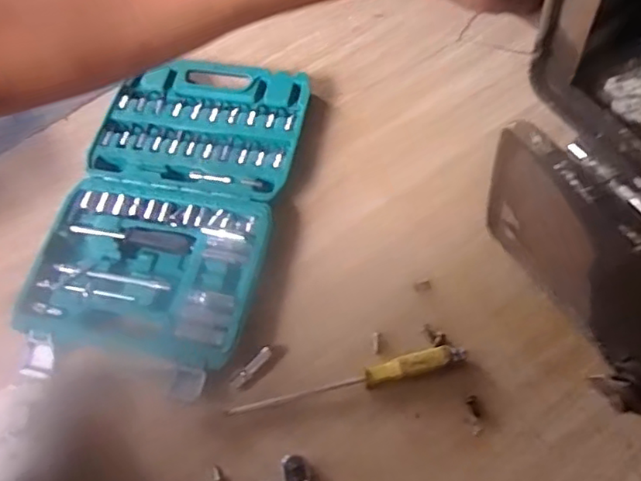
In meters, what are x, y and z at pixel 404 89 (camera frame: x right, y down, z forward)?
(0.109, -0.193, 0.767)

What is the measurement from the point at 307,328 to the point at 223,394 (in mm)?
104

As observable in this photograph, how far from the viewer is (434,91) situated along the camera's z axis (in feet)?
2.486

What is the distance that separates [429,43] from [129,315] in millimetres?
511

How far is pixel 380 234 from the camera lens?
66.8 centimetres

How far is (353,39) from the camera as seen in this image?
2.678 feet

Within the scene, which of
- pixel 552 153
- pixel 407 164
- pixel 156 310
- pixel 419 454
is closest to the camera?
pixel 552 153

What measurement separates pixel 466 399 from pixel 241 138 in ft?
1.278

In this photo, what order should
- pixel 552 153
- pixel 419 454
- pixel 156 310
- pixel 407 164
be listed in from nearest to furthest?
pixel 552 153
pixel 419 454
pixel 156 310
pixel 407 164

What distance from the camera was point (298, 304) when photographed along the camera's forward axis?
0.634m

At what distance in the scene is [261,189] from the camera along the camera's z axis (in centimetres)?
68.6

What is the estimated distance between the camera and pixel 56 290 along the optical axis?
652 mm

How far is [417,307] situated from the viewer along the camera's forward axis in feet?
2.038

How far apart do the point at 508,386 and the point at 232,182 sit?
369 millimetres

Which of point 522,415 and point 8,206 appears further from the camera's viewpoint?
point 8,206

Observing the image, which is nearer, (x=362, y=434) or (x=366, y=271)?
(x=362, y=434)

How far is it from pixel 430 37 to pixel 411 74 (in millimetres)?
66

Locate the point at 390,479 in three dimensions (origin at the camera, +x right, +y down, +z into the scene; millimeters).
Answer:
(64, 217, 550)

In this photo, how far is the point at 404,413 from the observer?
575 mm

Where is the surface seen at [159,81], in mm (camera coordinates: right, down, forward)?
(-203, -202, 773)

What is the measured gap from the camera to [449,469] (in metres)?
0.551

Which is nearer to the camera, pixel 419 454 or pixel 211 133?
pixel 419 454

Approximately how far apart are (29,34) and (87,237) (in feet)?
1.589
